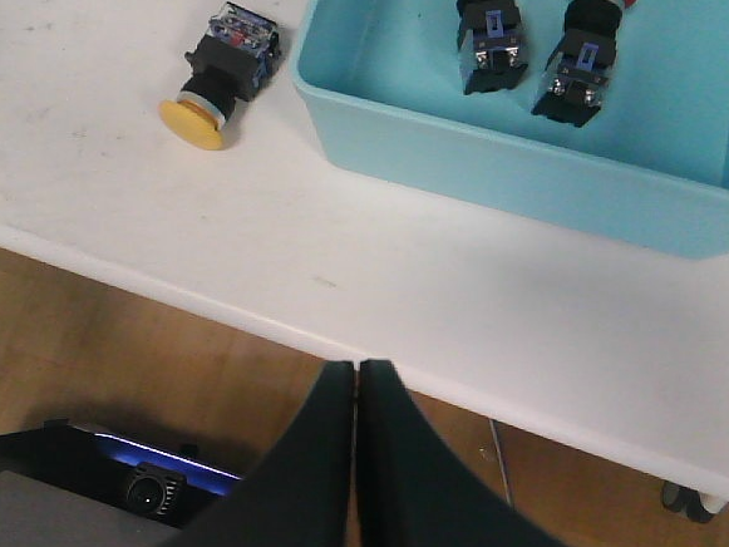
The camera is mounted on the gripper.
Question: The spot at pixel (x=361, y=139) is how far from the camera?
(A) 7.0 inches
(B) 11.6 inches
Answer: (B)

Question: is the spot at pixel (x=277, y=44) closer than 20 inches to the camera
(A) Yes
(B) No
Answer: (A)

Question: What depth does the camera see the spot at pixel (x=616, y=82) at?
(A) 3.1 inches
(B) 1.5 inches
(C) 6.6 inches
(D) 14.2 inches
Answer: (D)

Question: Is the spot at pixel (x=648, y=517) farther from the camera than the spot at pixel (x=370, y=9), or is it the other way around?
(A) the spot at pixel (x=370, y=9)
(B) the spot at pixel (x=648, y=517)
Answer: (B)

Question: Who's closer to the camera, the spot at pixel (x=558, y=438) or the spot at pixel (x=249, y=355)?
(A) the spot at pixel (x=249, y=355)
(B) the spot at pixel (x=558, y=438)
Answer: (B)

